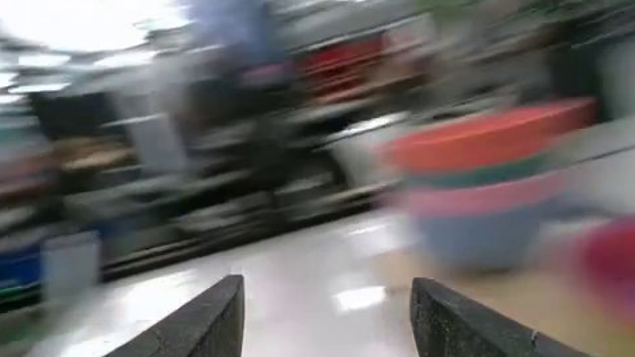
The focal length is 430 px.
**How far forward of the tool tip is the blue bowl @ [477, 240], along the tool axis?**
Moving straight along its axis, the tool tip reaches the level of the blue bowl @ [477, 240] after 9in.

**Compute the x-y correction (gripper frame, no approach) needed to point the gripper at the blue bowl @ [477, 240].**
To center the blue bowl @ [477, 240] on the tool axis, the gripper moves 6in to the right and 3in down.

